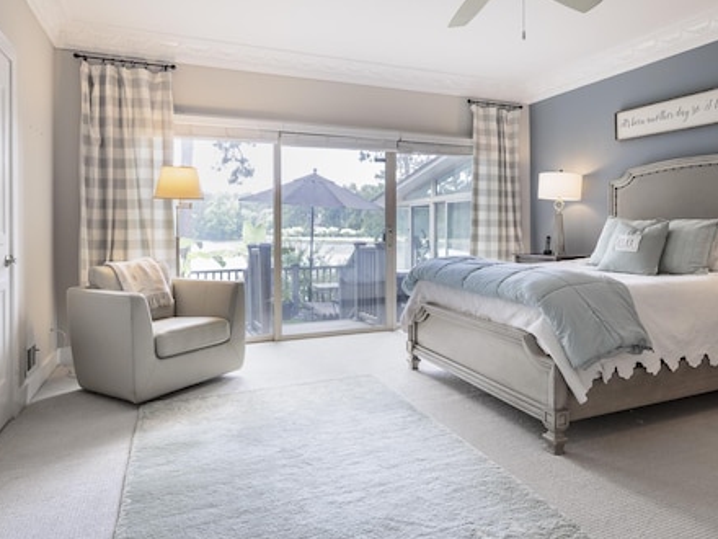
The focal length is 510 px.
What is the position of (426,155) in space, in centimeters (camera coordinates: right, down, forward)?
(73, -121, 538)

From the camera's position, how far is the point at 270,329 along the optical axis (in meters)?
5.00

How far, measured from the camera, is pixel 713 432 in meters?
2.57

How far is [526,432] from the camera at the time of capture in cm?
265

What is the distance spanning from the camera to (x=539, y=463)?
2308 mm

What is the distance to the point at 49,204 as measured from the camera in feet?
13.7

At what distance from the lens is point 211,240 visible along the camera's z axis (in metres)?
4.77

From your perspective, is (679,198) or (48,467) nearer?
(48,467)

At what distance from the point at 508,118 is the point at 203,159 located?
126 inches

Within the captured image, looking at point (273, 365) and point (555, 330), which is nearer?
point (555, 330)

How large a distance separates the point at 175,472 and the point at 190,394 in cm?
111

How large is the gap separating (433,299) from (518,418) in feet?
3.38

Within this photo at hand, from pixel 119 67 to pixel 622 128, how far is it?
4353 mm

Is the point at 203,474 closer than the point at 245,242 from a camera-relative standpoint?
Yes

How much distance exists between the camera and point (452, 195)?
18.2 ft

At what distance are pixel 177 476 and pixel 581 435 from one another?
6.30 ft

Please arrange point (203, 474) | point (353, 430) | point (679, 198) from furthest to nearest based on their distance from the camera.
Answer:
point (679, 198)
point (353, 430)
point (203, 474)

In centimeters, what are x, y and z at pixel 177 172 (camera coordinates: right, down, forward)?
(-136, -75, 401)

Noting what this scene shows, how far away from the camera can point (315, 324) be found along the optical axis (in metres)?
5.16

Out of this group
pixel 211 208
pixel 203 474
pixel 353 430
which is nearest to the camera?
pixel 203 474

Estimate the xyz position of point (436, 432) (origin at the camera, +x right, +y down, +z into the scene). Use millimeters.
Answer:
(407, 832, 2683)

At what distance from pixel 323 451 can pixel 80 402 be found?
5.78 feet

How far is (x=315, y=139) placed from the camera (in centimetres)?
488
